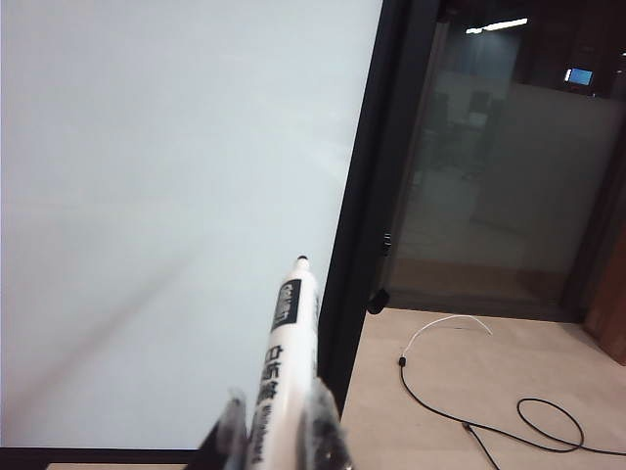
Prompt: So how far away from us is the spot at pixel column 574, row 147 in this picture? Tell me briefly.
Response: Somewhere near 2.10 m.

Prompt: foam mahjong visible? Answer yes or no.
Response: no

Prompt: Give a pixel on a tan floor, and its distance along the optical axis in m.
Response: column 489, row 371, 1.76 m

